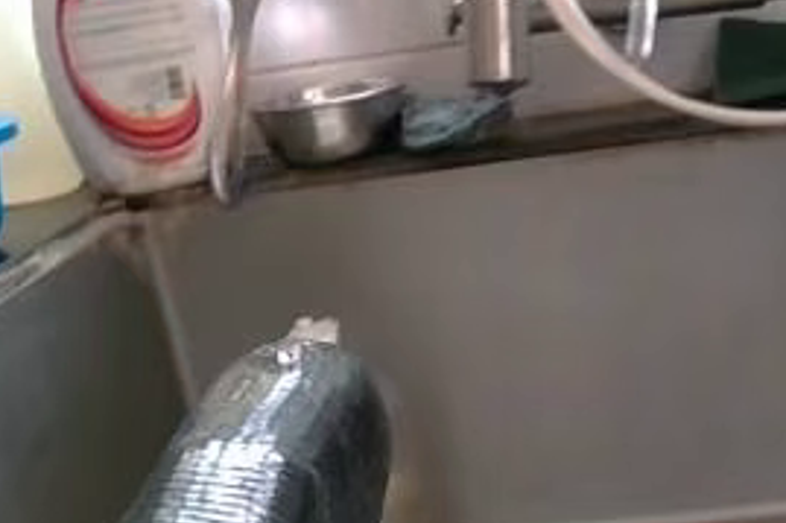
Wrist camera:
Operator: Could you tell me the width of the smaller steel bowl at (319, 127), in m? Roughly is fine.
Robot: 0.04m
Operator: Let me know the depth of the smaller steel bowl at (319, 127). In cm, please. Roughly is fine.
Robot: 60cm
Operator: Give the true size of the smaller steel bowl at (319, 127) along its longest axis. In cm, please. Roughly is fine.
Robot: 7cm
